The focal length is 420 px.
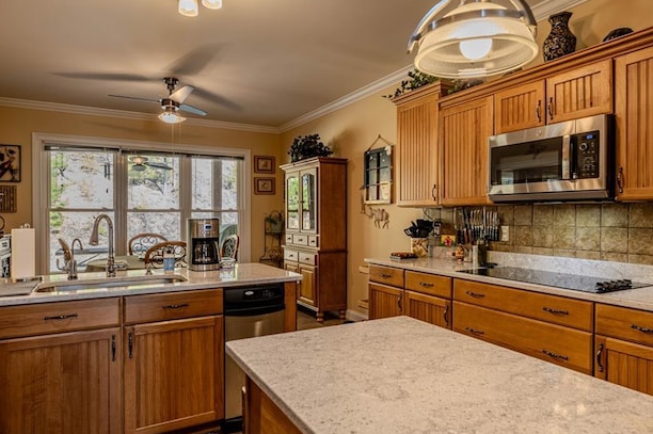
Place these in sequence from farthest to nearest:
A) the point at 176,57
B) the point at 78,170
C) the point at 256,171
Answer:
the point at 256,171, the point at 78,170, the point at 176,57

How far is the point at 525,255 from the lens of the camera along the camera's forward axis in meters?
2.98

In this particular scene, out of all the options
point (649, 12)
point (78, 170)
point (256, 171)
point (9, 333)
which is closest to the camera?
point (9, 333)

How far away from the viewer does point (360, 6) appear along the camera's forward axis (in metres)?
2.84

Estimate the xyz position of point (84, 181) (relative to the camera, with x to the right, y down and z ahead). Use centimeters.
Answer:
(-320, -47, 553)

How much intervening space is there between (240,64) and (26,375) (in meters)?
2.97

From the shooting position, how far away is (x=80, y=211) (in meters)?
5.49

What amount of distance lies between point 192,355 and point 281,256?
4374 mm

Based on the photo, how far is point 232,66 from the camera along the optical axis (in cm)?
395

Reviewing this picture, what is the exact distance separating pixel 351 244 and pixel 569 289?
3060 mm

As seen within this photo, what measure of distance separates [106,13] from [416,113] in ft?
8.05

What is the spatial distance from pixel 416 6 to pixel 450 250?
190 cm

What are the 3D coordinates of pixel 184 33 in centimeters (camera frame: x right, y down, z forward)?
(-111, -143, 325)

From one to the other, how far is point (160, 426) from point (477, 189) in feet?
8.19

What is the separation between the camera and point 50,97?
5.00 m

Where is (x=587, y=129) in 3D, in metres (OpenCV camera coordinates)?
(1.41, -0.47, 2.25)

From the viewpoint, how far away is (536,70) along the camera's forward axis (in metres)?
2.54

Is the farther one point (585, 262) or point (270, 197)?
point (270, 197)

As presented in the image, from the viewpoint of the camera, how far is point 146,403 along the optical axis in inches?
87.5

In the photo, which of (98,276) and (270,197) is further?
(270,197)

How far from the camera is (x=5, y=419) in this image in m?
1.94

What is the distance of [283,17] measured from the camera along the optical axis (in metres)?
2.99

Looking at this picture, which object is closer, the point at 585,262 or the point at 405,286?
the point at 585,262
